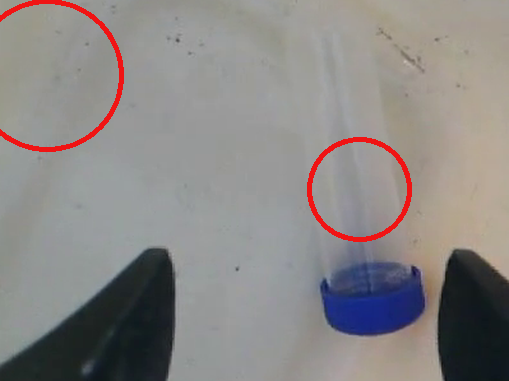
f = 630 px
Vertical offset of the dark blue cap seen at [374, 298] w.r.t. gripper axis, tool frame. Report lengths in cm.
Down by 5 cm

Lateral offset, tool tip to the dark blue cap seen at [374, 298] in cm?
Right by 2 cm

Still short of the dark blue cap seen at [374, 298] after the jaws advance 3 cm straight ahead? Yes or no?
Yes

